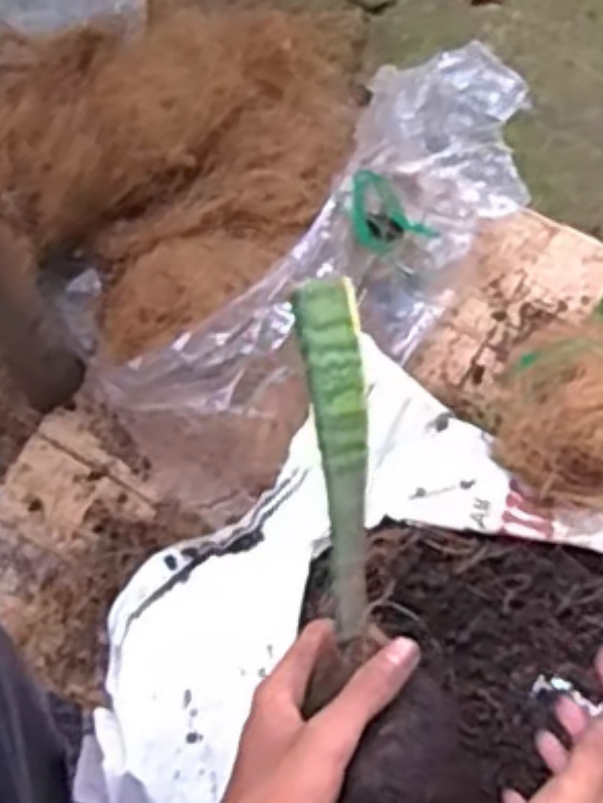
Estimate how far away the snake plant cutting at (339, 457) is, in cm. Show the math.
Edge pixels: (317, 280), (364, 629)
True span: about 17.3 cm
Apparent span = sqrt((364 - 317)^2 + (629 - 280)^2) = 352 px
Focal length: about 1160 px
Depth = focal length * true span / apparent span = 1160 * 17.3 / 352 = 57.0 cm
